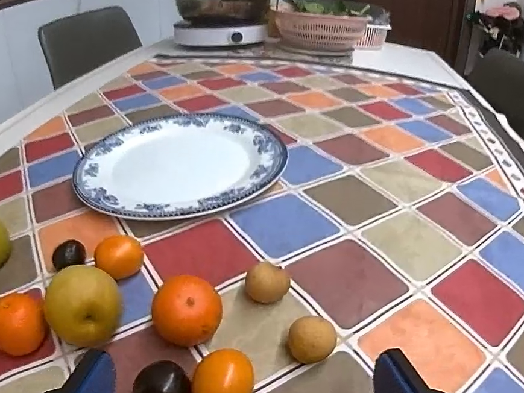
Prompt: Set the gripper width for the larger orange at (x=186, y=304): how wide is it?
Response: Approximately 4.0 cm

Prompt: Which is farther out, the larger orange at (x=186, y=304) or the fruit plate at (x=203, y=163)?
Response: The fruit plate

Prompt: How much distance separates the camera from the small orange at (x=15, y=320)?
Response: Approximately 19.1 cm

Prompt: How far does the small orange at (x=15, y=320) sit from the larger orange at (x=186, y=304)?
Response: Approximately 10.7 cm

